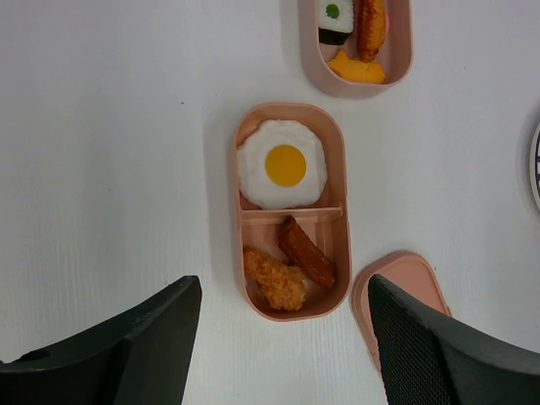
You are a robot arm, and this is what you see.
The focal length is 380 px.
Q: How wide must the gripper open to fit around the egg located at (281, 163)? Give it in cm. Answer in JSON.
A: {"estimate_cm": 8.5}
